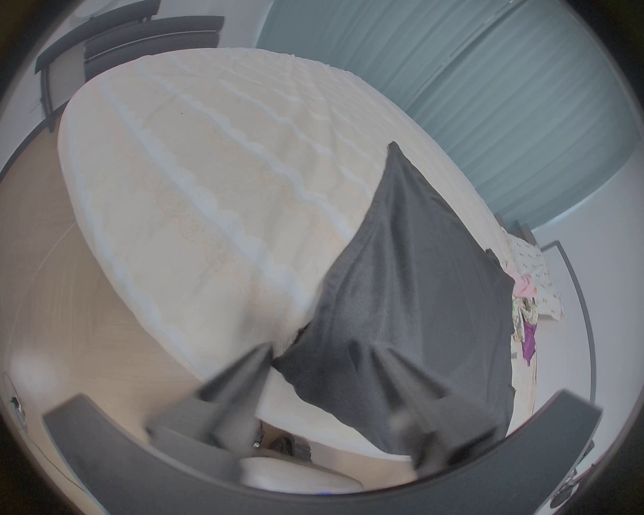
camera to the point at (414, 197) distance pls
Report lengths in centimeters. Looks like 24.5 cm.
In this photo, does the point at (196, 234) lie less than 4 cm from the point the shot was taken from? no
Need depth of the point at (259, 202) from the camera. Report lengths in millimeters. Maybe 127 mm.
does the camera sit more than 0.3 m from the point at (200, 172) no
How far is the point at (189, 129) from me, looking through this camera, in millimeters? 120 mm.
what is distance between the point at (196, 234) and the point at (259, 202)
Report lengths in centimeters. That's roughly 5.2 cm.
